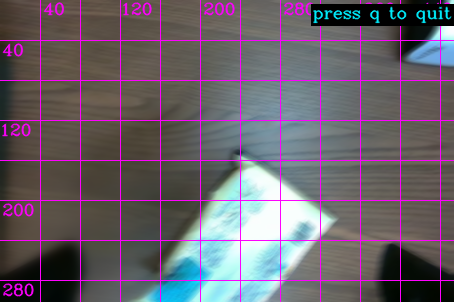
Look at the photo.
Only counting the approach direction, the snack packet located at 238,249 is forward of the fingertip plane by 169 millimetres.
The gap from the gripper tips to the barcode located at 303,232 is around 236 millimetres.
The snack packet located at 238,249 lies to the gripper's right.
